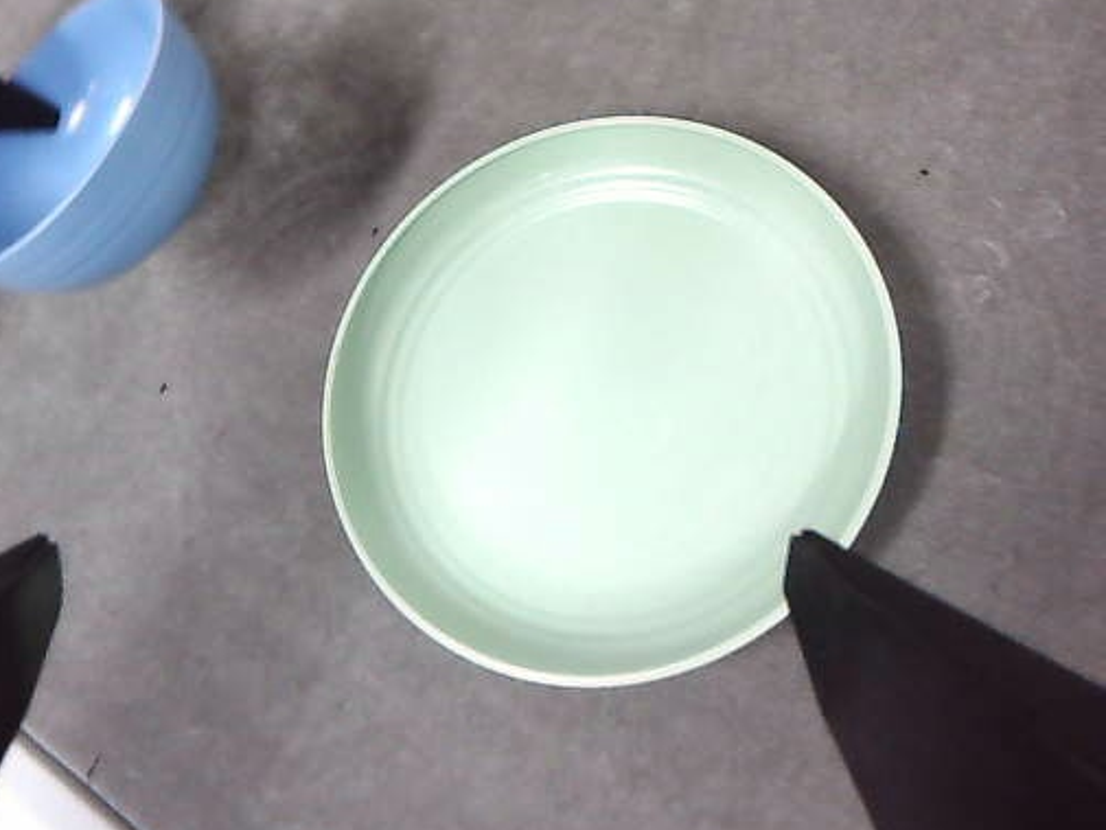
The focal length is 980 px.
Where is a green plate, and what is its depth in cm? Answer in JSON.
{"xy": [616, 362], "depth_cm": 35.4}
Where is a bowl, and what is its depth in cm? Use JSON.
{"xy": [86, 187], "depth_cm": 32.6}
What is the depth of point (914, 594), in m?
0.102
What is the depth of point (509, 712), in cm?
33.4
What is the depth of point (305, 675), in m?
0.371
